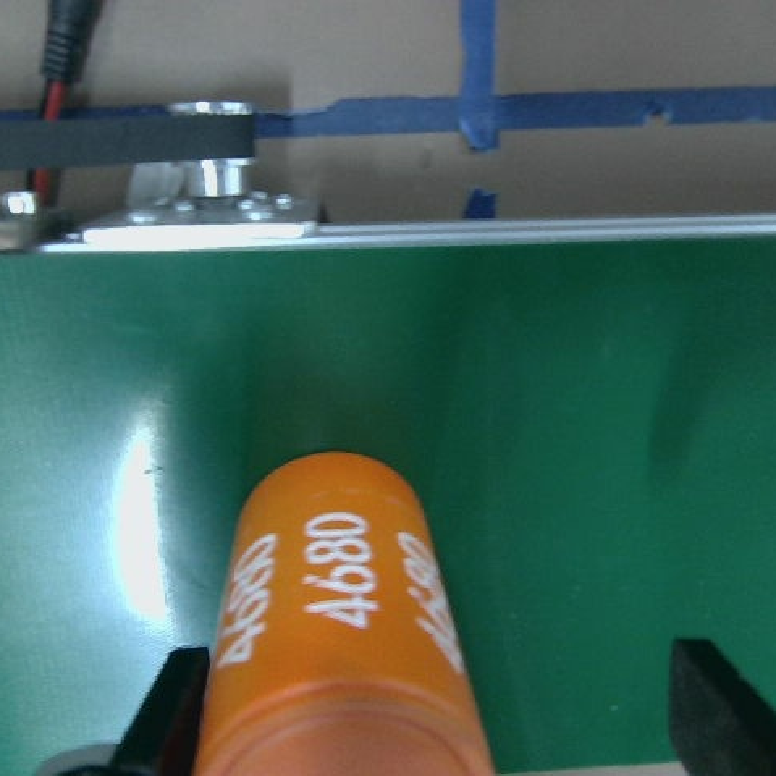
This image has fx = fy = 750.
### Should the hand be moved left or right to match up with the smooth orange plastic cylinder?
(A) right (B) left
B

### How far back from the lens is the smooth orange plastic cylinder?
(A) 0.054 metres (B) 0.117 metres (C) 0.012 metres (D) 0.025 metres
B

